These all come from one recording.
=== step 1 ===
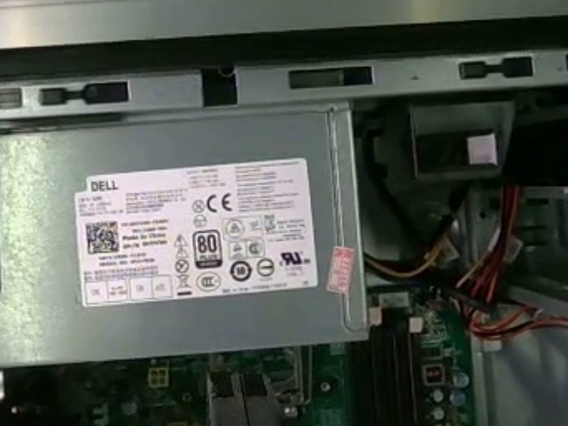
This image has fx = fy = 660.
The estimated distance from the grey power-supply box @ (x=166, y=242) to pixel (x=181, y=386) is 16.3 cm.
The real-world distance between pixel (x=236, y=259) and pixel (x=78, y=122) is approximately 6.8 cm.
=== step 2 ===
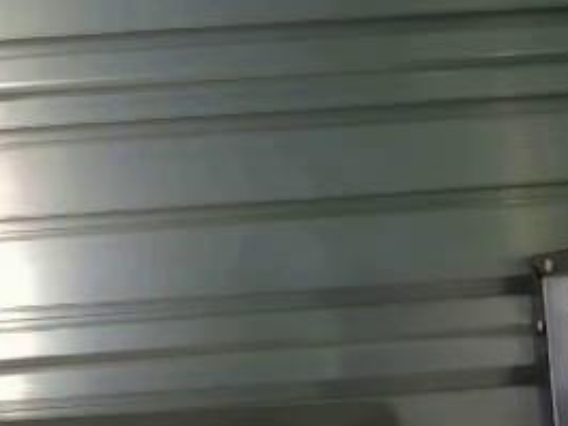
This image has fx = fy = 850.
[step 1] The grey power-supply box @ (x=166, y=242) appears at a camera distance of 21.4 cm.
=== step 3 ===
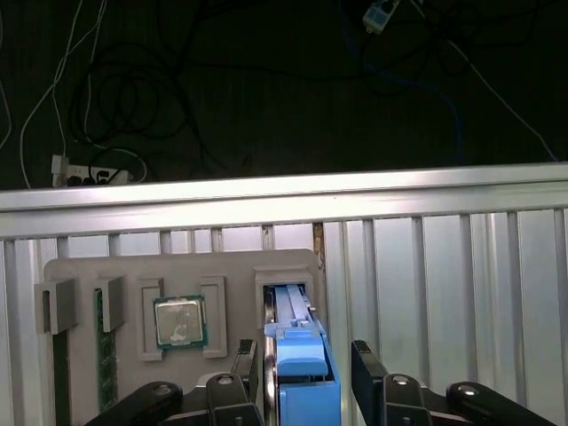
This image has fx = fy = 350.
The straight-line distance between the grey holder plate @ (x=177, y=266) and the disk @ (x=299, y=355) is 16.7 cm.
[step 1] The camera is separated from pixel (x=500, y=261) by 33.7 cm.
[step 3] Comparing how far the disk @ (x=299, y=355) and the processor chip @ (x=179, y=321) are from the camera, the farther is the processor chip.
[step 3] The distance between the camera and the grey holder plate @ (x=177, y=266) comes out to 26.5 cm.
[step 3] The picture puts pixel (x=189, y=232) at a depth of 27.2 cm.
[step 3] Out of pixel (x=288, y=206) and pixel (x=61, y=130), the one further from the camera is pixel (x=61, y=130).
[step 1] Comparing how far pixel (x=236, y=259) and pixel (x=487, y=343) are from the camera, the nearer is pixel (x=236, y=259).
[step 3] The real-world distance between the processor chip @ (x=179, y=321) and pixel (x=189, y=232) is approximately 6.6 cm.
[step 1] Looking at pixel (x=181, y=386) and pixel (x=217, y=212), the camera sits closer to pixel (x=217, y=212).
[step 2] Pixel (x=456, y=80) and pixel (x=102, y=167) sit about 16.2 cm from each other.
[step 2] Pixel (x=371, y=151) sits 39.0 cm from the camera.
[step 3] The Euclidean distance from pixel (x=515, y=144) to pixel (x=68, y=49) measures 146.1 cm.
